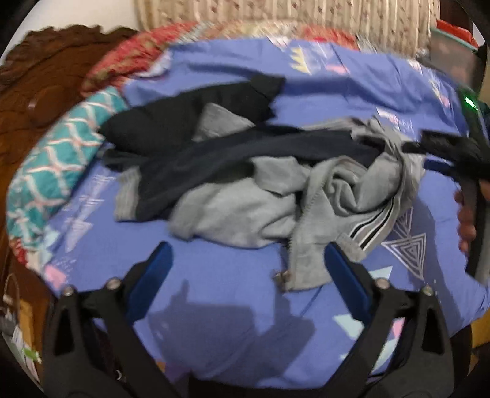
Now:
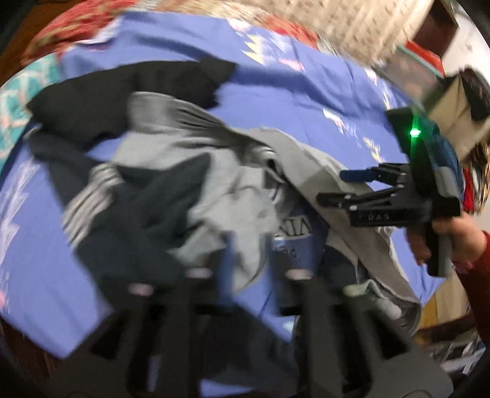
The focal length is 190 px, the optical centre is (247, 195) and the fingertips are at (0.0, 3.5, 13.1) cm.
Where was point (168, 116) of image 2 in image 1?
[237, 127]
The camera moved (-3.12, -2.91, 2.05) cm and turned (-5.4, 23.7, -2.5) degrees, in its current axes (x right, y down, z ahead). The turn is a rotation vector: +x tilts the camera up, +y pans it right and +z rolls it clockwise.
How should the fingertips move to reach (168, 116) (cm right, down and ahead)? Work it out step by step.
Match in image 1: (237, 127)
Lens distortion: too large to triangulate
Depth ≈ 25.5 cm
Right of the camera ≈ -12.1 cm
Down from the camera ≈ -12.1 cm
From the fingertips = (right, down, depth) − fingertips = (-12.1, -12.1, 25.5) − (0.0, 3.5, 13.1) = (-12.1, -15.6, 12.4) cm
Between the fingers? no
